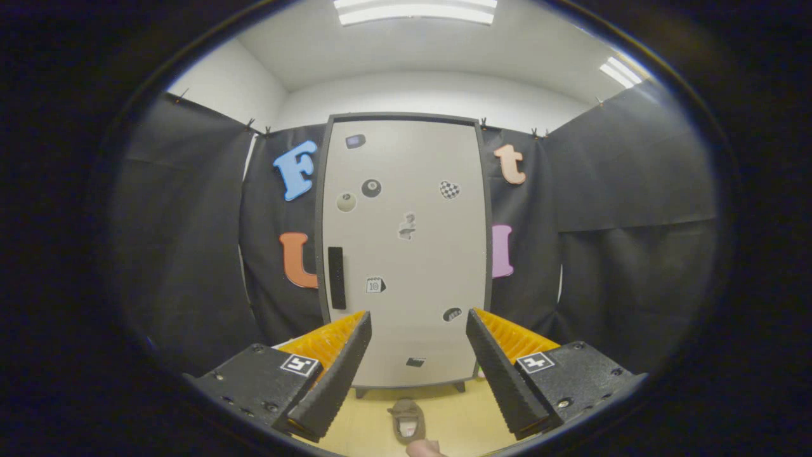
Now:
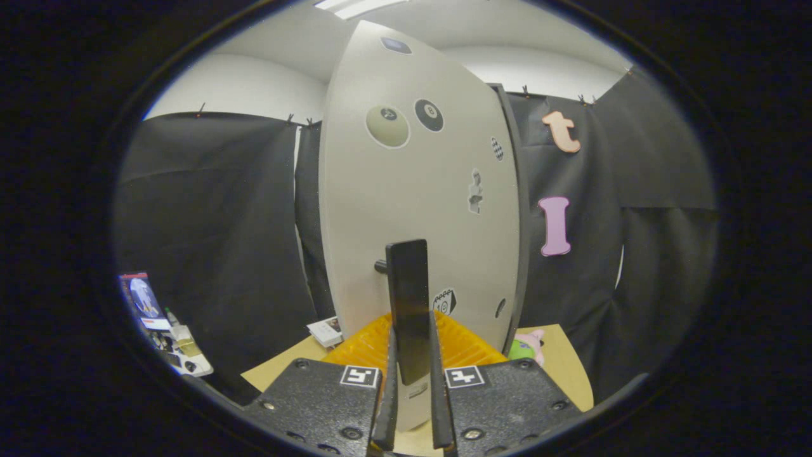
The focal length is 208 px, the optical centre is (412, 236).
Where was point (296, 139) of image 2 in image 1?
[250, 147]
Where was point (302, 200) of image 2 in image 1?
[246, 216]
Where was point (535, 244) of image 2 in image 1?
hidden
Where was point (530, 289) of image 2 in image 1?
hidden
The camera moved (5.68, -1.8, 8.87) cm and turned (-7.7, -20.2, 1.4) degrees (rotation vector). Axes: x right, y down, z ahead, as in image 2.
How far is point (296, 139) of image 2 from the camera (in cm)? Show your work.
Match in image 1: (250, 147)
Lens distortion: too large to triangulate
Estimated depth ≈ 110.8 cm
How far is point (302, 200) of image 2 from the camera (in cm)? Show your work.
Match in image 1: (246, 216)
Lens distortion: too large to triangulate
Estimated depth ≈ 114.9 cm
